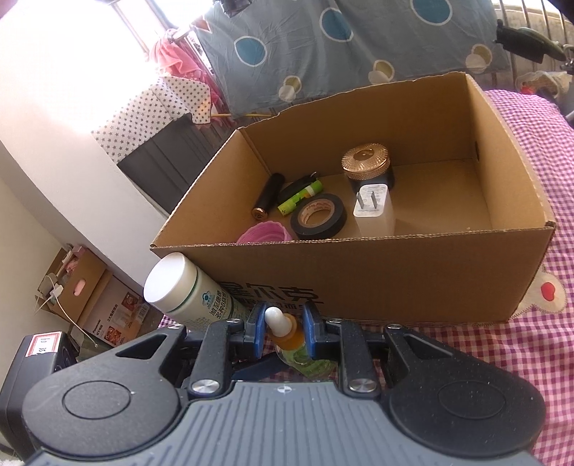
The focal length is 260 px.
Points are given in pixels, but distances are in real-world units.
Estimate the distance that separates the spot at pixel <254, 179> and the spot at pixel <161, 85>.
~101 centimeters
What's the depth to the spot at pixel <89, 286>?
~79 centimeters
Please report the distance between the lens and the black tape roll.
~32 centimeters
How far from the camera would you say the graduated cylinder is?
Not visible
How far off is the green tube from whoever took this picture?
~34 centimeters
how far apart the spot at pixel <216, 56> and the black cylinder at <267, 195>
~154 centimeters
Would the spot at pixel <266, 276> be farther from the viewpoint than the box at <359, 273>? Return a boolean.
True
